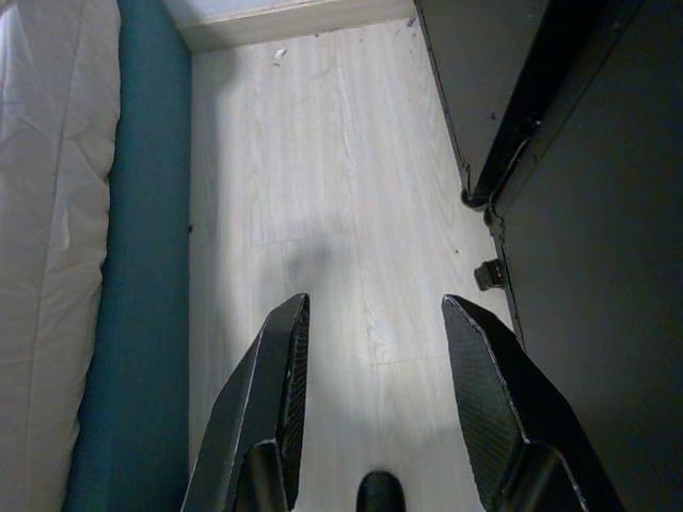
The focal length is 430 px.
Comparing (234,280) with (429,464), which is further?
(234,280)

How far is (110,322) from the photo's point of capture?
536 mm

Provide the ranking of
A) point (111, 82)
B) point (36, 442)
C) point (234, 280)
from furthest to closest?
1. point (234, 280)
2. point (111, 82)
3. point (36, 442)

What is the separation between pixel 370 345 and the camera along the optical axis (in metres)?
0.695

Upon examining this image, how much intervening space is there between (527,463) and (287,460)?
3.9 cm

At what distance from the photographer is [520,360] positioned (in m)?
0.081

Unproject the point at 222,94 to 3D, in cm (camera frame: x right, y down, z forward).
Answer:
(-24.9, -32.9, 90.6)

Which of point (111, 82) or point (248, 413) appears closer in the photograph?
point (248, 413)

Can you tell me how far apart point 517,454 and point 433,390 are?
2.065ft

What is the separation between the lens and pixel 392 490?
0.613 metres

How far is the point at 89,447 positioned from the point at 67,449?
0.022 m

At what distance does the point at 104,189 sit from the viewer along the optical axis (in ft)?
1.856

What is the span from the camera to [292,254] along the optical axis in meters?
0.766

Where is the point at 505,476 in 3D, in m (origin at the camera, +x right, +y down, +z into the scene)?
(0.028, 0.038, 0.073)

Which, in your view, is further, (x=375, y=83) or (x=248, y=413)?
(x=375, y=83)

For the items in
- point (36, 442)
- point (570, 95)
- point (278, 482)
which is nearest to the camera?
point (278, 482)

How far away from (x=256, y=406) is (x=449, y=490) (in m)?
0.650

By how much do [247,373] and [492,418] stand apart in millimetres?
45

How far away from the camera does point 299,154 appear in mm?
838

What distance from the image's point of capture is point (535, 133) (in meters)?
0.454

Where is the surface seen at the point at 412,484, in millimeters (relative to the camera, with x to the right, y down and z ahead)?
(102, 336, 622)

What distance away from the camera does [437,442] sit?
637mm

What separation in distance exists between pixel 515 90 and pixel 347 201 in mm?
414
